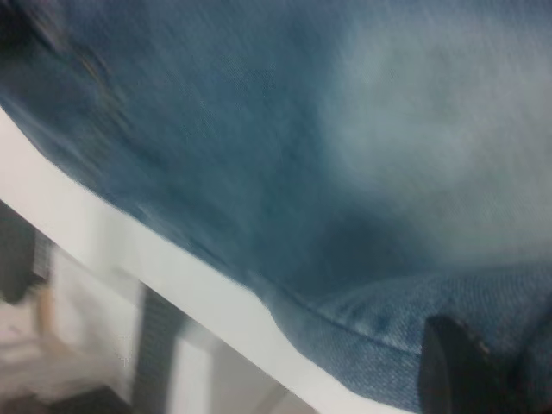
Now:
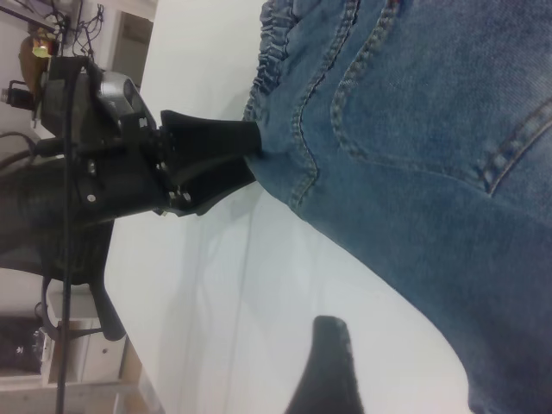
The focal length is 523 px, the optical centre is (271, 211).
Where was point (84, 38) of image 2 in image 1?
out of view
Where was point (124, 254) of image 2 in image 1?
out of view
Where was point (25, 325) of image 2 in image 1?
out of view
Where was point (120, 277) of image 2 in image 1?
out of view
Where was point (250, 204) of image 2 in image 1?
out of view
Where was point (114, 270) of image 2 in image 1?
out of view
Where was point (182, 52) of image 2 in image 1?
out of view
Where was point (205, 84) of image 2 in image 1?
out of view
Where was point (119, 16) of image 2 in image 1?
out of view
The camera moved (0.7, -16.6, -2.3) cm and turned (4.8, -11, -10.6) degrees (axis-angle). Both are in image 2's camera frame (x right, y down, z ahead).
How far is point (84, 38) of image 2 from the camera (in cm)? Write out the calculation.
Match in image 1: out of view, so can't triangulate
Depth by eye ≈ 181.2 cm
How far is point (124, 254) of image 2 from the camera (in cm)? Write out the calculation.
Match in image 1: out of view, so can't triangulate
Depth by eye ≈ 76.4 cm
